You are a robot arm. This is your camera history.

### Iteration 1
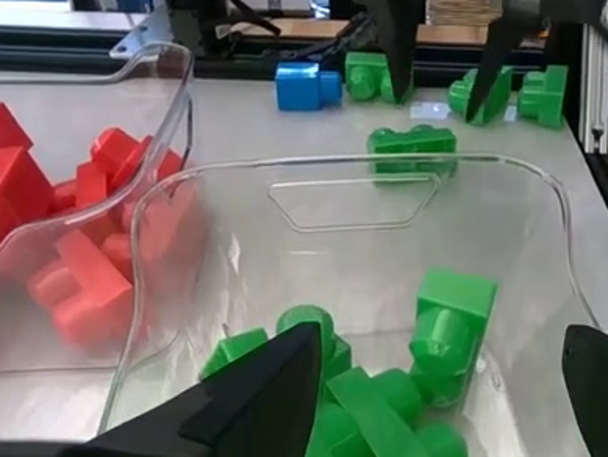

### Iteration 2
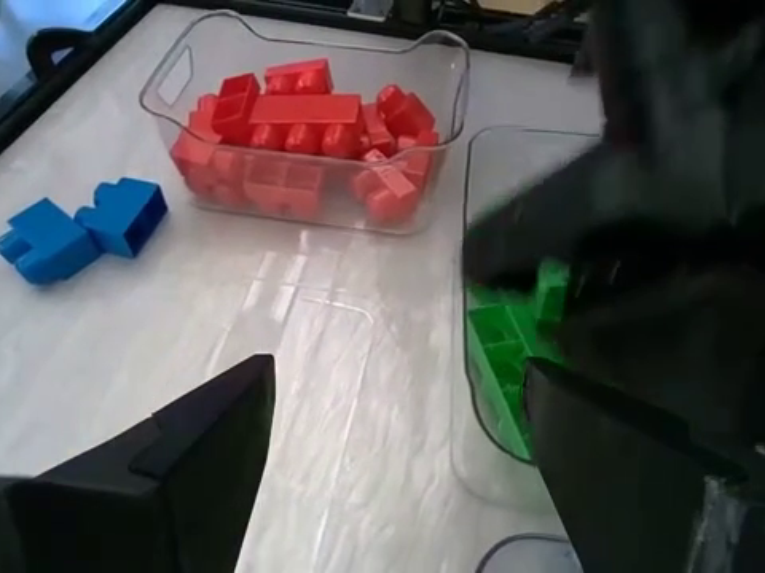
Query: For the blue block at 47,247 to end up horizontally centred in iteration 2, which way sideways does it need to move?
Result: Right.
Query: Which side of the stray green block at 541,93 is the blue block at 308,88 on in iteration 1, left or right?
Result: Left.
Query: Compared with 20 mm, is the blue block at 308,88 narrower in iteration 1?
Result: No.
